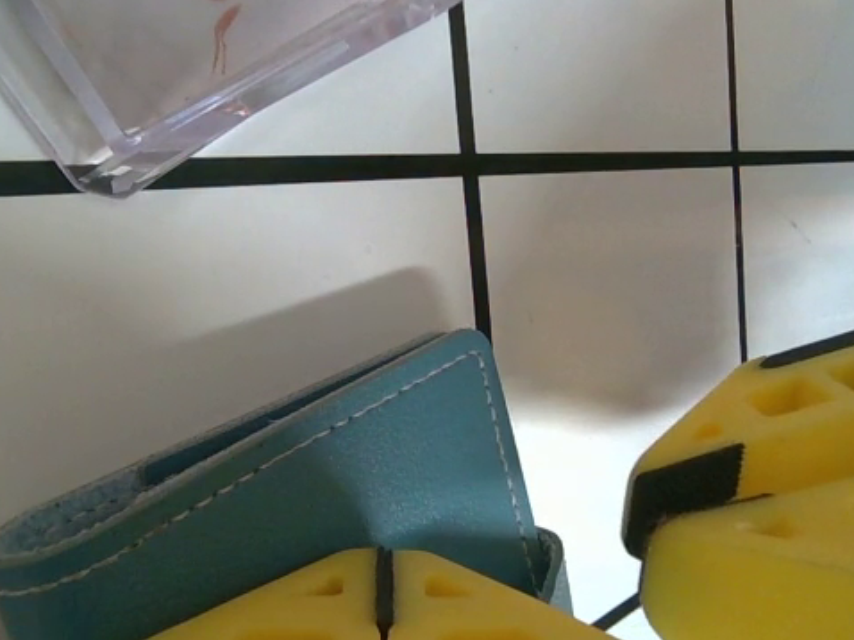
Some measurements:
**Question:** I want to touch the wallet at (390, 454). How should I move, in my own frame?
**Answer:** 1 mm to the right, 15 mm up and 9 mm forward.

